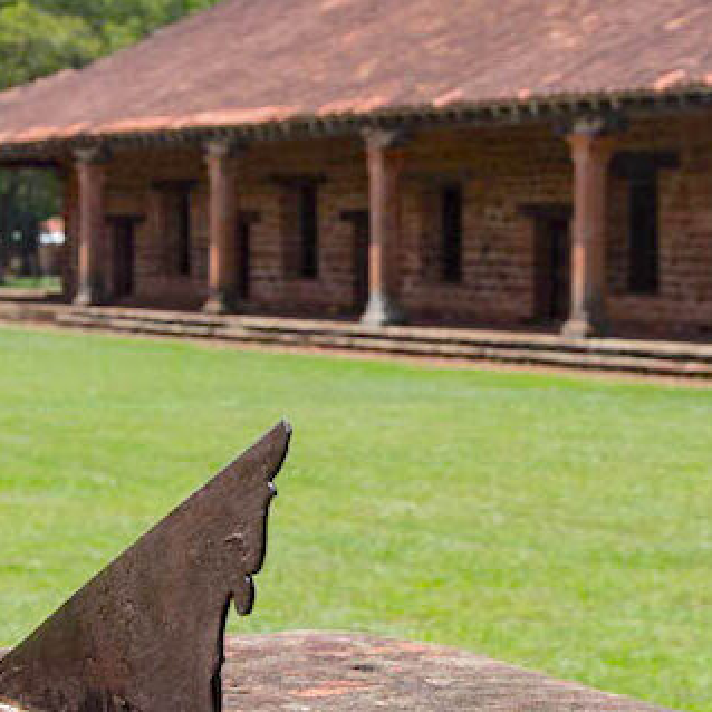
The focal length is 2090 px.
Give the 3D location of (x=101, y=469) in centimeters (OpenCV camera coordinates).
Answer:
(-140, 63, 1153)

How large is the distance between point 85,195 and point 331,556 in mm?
20935

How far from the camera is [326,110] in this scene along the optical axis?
23.7 metres

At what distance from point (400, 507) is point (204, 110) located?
55.9ft

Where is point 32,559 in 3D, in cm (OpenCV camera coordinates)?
(-128, 81, 829)

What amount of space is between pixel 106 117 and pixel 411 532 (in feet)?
65.4

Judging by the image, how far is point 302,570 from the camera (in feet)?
26.5

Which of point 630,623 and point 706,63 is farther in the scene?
point 706,63

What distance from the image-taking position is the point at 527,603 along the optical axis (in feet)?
24.3

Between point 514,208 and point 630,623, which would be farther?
point 514,208

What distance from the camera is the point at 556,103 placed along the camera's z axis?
20.7m

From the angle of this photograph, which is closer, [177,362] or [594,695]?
[594,695]

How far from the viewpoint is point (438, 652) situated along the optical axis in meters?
2.32

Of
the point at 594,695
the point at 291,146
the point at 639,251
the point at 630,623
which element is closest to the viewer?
the point at 594,695

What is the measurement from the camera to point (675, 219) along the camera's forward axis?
928 inches

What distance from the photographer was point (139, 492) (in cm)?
1053

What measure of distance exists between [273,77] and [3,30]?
64.4 ft

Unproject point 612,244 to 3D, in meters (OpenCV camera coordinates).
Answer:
(3.02, -1.31, 24.64)

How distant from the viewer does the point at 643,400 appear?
55.2 feet

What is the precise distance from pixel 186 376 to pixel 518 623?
12364 millimetres

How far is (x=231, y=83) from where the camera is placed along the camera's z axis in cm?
2752

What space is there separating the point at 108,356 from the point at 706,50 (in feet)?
22.9

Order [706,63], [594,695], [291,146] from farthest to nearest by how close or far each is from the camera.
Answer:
[291,146] > [706,63] > [594,695]
